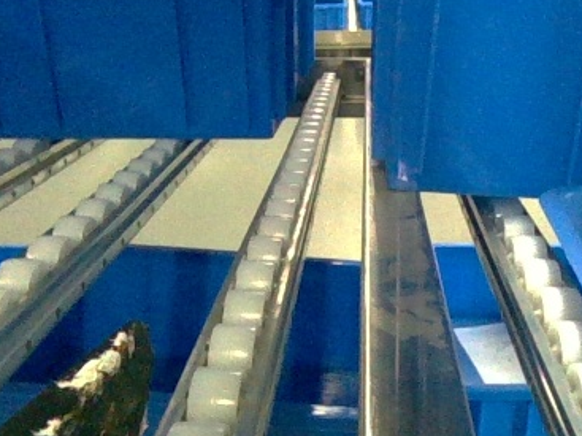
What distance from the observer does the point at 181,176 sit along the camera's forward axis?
0.687 metres

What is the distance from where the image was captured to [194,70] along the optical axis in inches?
25.45

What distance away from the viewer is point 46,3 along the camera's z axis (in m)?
0.633

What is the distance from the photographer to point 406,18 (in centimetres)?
38.3

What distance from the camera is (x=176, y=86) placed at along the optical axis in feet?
2.145

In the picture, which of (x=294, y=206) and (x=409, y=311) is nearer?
(x=409, y=311)

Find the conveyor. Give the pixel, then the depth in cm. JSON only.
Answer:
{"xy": [273, 262], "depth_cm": 41.1}

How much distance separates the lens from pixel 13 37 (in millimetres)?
652

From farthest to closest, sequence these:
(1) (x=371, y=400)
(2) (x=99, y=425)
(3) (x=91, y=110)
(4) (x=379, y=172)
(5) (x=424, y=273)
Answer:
(3) (x=91, y=110) > (4) (x=379, y=172) > (5) (x=424, y=273) > (1) (x=371, y=400) > (2) (x=99, y=425)

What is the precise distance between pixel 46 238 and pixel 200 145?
30.0 cm

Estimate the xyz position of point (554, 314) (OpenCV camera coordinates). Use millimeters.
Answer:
(124, 46, 290)

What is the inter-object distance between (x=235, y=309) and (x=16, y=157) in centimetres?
39.4

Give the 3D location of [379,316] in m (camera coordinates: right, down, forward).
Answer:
(0.046, 0.050, 0.327)

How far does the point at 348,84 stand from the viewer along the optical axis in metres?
1.008

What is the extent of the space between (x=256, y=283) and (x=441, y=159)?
5.83 inches

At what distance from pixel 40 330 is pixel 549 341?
0.284 meters

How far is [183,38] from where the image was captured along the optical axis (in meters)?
0.634

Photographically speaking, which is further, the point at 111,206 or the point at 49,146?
the point at 49,146
